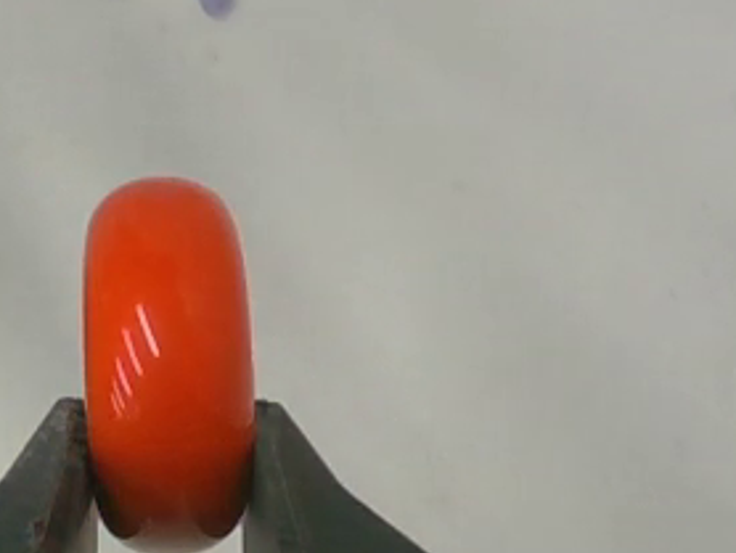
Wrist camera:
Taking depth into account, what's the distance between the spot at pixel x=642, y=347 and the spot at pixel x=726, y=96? Around 11 centimeters.
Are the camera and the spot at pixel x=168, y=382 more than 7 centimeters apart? Yes.
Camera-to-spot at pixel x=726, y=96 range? Around 39 centimeters.
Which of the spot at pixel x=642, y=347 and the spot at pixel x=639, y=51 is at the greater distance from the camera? The spot at pixel x=639, y=51.
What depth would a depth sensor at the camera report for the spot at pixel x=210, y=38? Around 46 centimeters.
